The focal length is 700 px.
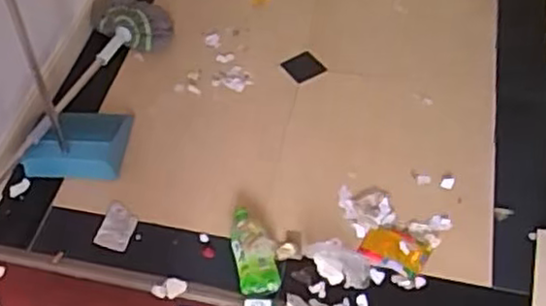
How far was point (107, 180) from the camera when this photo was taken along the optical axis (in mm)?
1739

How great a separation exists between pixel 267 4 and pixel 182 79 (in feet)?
1.241

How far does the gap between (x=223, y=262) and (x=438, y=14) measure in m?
0.959

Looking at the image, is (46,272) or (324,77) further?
(324,77)

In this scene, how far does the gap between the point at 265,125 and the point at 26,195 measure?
0.644 metres

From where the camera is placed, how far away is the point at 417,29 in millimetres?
1977

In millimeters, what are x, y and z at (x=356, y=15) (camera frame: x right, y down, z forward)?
(241, -402, 2030)

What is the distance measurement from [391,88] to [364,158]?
9.01 inches

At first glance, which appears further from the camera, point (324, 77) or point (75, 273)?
point (324, 77)

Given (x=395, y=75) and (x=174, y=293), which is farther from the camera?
(x=395, y=75)

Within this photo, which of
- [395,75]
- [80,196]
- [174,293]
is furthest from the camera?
[395,75]

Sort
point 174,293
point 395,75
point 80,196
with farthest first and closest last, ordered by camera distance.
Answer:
point 395,75, point 80,196, point 174,293

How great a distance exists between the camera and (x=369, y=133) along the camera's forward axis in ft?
5.900

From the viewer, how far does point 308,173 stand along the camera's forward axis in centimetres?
173.2

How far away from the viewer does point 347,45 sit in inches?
77.10

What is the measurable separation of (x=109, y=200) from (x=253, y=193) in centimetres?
36.2

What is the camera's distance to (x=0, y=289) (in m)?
1.586

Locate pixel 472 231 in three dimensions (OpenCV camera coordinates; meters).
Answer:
(0.441, 0.175, 1.576)

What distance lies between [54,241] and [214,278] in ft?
1.377

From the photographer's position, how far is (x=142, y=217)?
5.543 feet

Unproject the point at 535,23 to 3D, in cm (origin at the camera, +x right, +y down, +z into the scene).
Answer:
(70.2, -34.8, 190.4)

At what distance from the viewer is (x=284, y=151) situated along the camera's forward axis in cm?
177.9

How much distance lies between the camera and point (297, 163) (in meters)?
1.761
